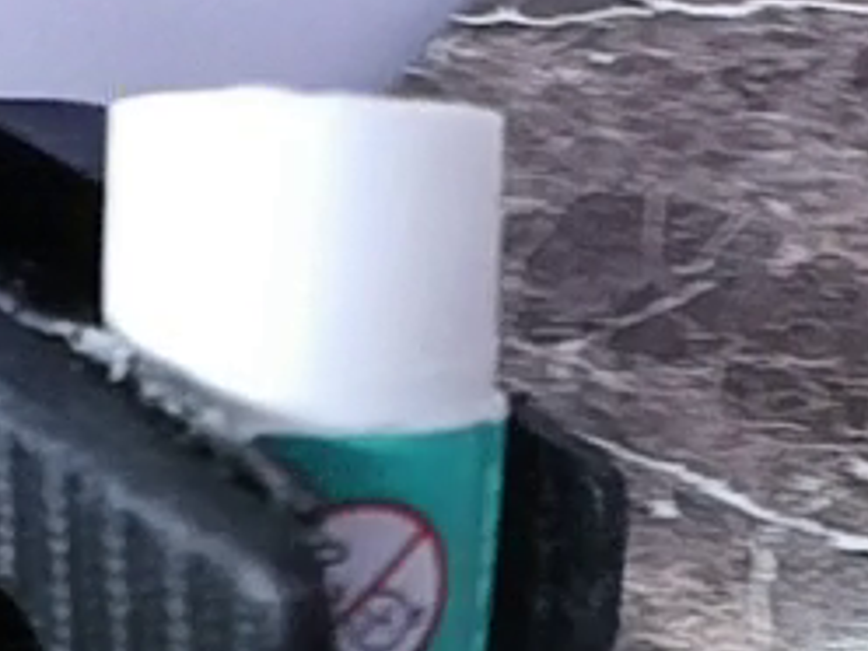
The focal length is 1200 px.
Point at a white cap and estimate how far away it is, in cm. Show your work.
Position in the image: (306, 246)
Endpoints: (105, 257), (497, 264)
Size in pixels = √((497 - 105)² + (264 - 257)²) = 392 px
Physical size ≈ 2.1 cm
Distance = focal length · physical size / size in pixels = 1200 · 2.1 / 392 = 6.4 cm
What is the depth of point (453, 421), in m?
0.062
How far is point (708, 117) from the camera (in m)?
0.465
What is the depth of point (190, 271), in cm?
6.1
